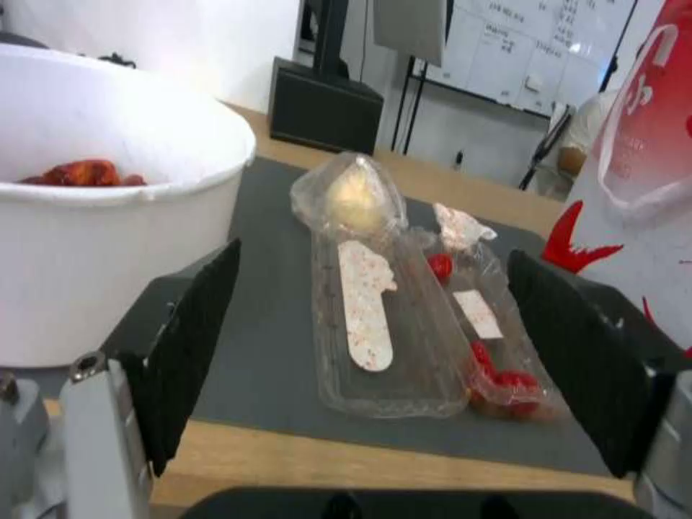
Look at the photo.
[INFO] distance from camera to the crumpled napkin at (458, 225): 0.458m
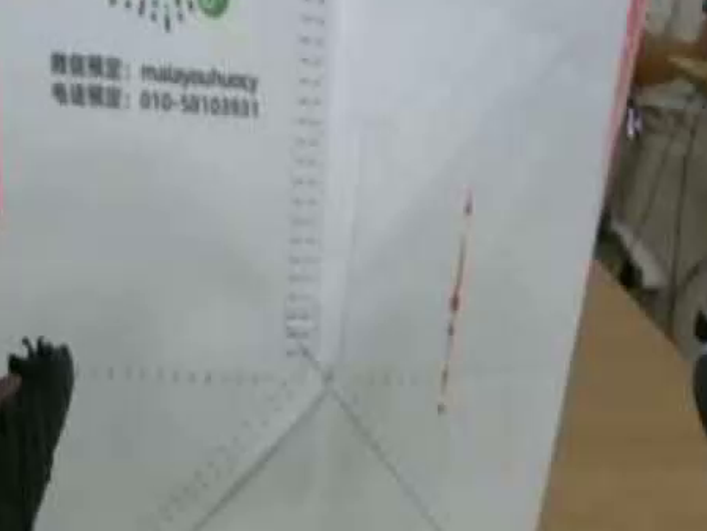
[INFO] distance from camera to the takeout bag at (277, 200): 0.230m
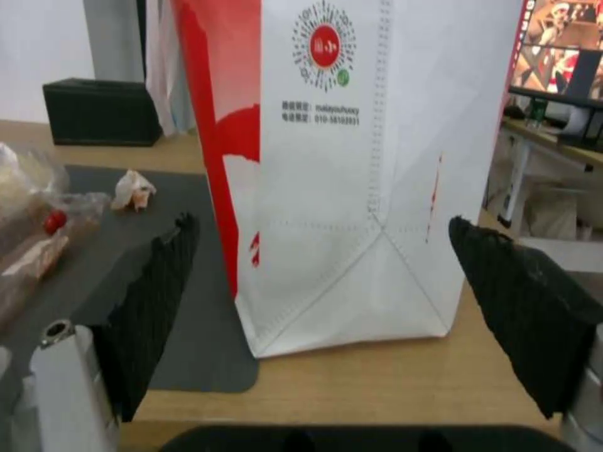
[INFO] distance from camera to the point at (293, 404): 0.249m
